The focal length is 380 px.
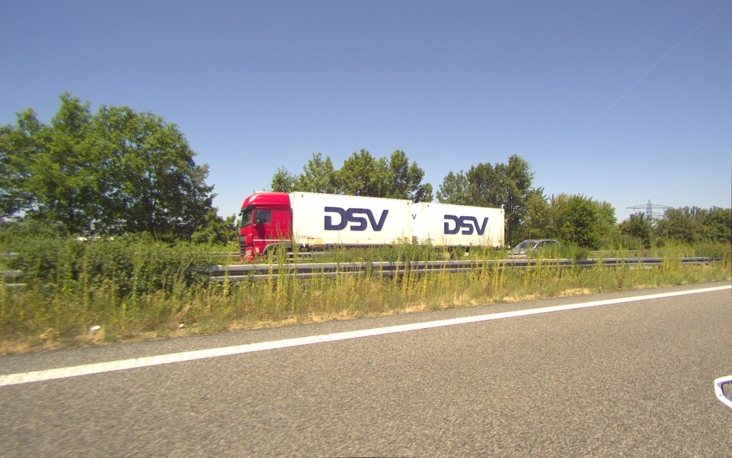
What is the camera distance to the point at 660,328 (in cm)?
626

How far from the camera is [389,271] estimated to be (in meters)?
8.83

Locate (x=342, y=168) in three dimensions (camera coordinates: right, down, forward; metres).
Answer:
(-2.52, -5.96, 36.72)

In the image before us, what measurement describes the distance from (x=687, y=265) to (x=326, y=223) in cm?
1670

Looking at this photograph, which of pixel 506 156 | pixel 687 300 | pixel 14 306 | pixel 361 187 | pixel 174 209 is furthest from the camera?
pixel 506 156

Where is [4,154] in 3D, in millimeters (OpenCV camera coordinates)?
(-23417, -4799, 24134)

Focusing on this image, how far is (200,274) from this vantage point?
6816mm

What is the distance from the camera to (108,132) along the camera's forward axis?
2491 centimetres

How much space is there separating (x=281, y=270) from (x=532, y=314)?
15.7 feet

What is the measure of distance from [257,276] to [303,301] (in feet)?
3.35

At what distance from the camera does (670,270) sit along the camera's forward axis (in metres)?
13.5

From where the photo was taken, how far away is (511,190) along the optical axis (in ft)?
136

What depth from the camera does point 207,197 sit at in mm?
29295

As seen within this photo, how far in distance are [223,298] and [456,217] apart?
21.6m

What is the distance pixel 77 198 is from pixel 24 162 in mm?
3610

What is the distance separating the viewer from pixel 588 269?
12465 mm

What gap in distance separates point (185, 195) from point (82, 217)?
20.3ft

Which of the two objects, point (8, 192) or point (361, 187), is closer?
point (8, 192)

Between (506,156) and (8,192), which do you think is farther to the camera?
(506,156)

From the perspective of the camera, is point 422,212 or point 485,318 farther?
point 422,212

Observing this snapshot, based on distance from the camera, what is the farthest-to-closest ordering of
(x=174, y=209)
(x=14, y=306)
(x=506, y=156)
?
(x=506, y=156), (x=174, y=209), (x=14, y=306)

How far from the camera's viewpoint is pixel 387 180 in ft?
121

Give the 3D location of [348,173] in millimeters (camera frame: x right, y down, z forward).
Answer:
(-1802, -5020, 33451)
